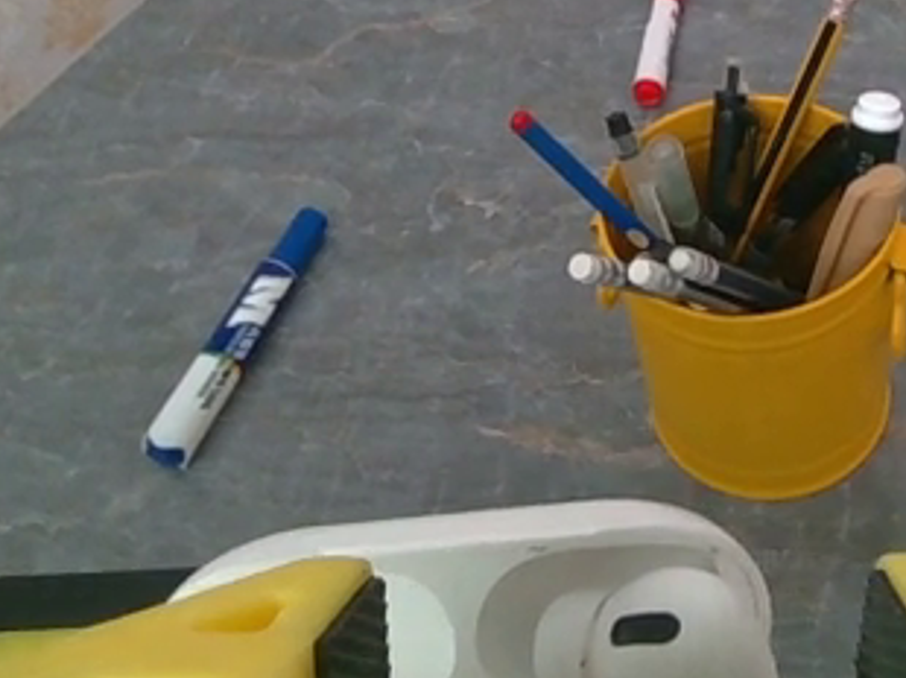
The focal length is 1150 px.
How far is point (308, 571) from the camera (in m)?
0.085
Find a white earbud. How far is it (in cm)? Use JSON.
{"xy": [656, 656], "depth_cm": 10.9}
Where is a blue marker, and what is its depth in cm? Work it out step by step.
Pixel: (214, 375)
Edge pixels: (160, 460), (314, 207)
Apparent size = √((314 − 160)² + (460 − 207)²) = 296 px
Physical size ≈ 13.0 cm
Distance from the camera = focal length × physical size ÷ apparent size = 1150 × 13.0 ÷ 296 = 50.5 cm
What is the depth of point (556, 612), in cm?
11.1
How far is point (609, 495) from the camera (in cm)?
42.5
